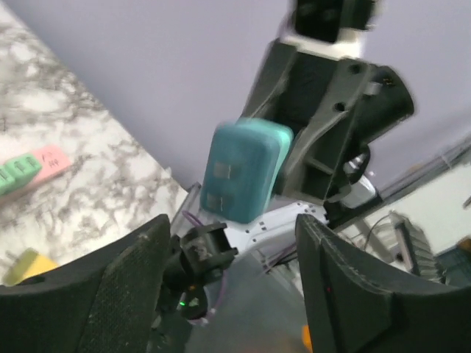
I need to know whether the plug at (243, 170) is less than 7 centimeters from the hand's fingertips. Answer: yes
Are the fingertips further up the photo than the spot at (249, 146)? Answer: no
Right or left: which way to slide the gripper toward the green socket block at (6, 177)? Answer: left
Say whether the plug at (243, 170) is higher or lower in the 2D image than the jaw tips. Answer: higher
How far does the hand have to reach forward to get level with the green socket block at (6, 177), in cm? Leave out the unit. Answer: 15.7
